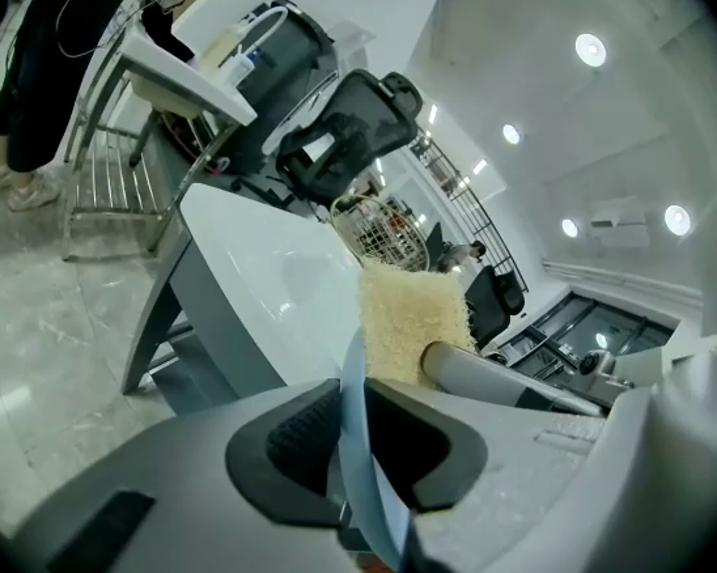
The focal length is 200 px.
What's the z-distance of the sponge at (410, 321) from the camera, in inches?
Its depth is about 5.1 in.
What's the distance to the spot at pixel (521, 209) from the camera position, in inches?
That's 192.6 in.
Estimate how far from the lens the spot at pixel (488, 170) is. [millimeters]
Looks like 4934 mm.
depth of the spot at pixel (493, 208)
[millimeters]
Approximately 5173 mm.
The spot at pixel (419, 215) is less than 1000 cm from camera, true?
Yes.
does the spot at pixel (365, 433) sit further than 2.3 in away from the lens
Yes.
